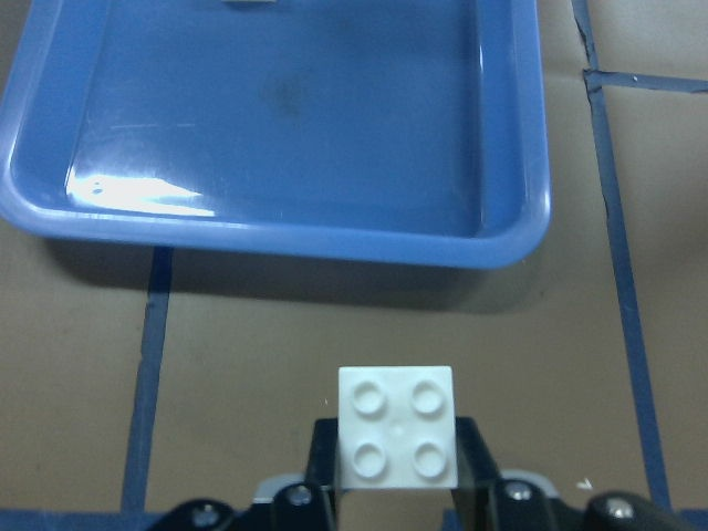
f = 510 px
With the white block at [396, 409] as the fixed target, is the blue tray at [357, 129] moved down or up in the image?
down
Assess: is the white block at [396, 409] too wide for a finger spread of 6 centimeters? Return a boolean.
false
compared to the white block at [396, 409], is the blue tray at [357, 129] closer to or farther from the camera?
farther
